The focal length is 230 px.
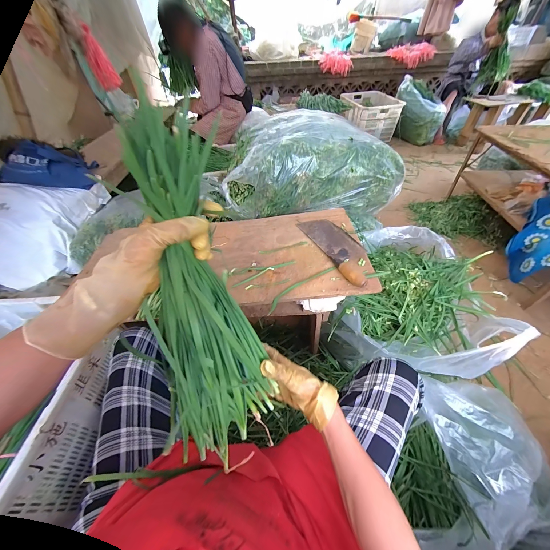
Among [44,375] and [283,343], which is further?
[283,343]

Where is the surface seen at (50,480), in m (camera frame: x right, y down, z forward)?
(-0.546, 0.499, 0.566)

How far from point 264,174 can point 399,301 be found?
1.869 feet

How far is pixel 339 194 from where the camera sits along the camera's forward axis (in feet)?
2.831

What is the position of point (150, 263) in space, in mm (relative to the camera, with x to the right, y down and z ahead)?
(-135, -12, 251)

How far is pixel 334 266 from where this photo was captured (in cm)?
58.9

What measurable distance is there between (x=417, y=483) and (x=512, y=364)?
2.158 feet

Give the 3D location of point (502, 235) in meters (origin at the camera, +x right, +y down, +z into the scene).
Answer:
(1.324, -0.230, 1.356)

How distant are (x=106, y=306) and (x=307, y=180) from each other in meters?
0.713

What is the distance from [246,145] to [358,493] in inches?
35.63

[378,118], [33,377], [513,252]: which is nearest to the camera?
[33,377]

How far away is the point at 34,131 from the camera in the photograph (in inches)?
41.68

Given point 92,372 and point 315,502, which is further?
point 92,372

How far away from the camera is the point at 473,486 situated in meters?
0.513

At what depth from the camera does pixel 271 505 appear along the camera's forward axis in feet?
1.066

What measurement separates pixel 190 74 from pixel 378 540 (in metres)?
2.297

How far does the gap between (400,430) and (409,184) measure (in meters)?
2.042

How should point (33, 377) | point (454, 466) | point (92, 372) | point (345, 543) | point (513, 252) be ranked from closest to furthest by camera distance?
point (33, 377) < point (345, 543) < point (454, 466) < point (92, 372) < point (513, 252)

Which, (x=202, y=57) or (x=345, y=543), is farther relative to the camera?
(x=202, y=57)

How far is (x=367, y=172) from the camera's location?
2.689 ft

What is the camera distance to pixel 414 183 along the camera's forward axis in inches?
75.75

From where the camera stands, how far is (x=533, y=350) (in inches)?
37.50

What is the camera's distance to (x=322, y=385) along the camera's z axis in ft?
1.187
